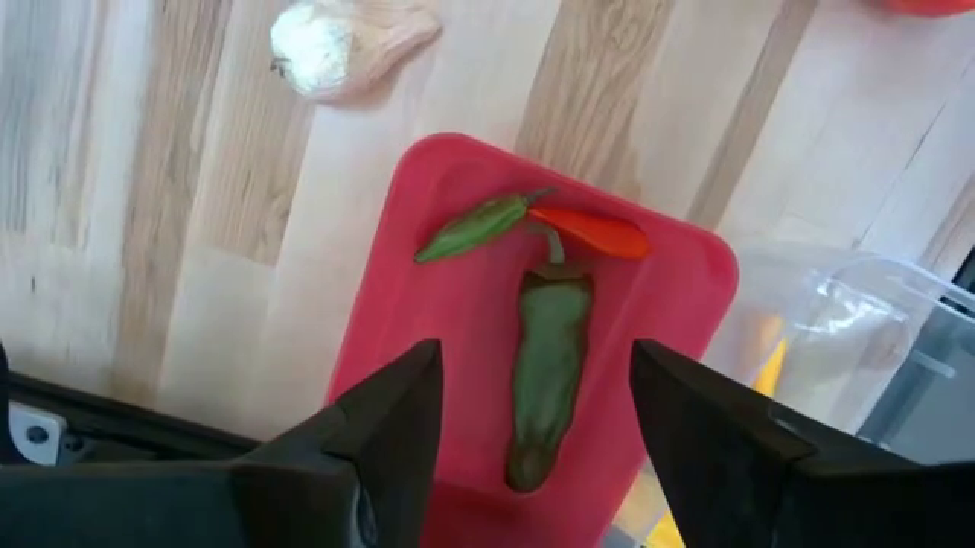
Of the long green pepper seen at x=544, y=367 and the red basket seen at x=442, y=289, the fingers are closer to the long green pepper.
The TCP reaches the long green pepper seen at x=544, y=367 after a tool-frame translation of 1 cm to the right, 5 cm down and 9 cm forward.
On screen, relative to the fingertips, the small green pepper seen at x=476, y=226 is higher.
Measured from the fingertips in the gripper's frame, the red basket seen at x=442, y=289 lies 3 cm to the left, 3 cm down and 13 cm forward.
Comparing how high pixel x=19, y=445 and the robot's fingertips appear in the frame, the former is lower.
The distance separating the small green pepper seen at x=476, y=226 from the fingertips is 12 cm.
